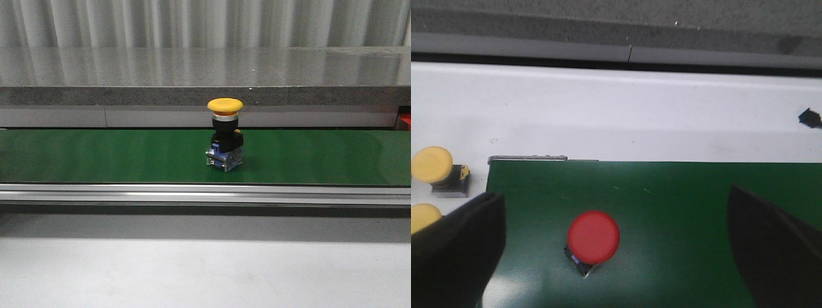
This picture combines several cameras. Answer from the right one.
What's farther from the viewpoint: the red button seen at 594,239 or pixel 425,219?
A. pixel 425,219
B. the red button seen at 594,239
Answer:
A
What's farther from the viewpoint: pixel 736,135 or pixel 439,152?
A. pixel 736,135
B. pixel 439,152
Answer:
A
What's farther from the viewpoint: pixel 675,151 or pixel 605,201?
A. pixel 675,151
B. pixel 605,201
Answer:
A
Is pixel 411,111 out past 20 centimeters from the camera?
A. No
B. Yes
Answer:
B
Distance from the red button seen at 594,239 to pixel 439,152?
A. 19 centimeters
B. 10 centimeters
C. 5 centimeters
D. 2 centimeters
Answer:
A
